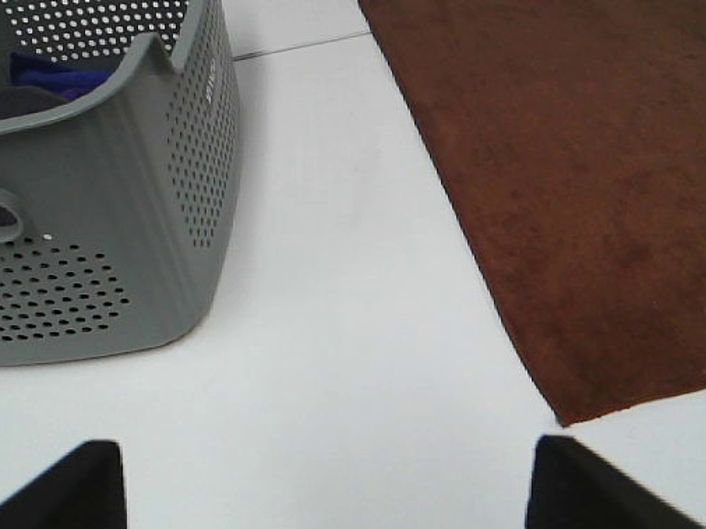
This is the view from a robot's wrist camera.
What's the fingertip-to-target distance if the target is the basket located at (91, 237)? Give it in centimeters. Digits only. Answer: 29.4
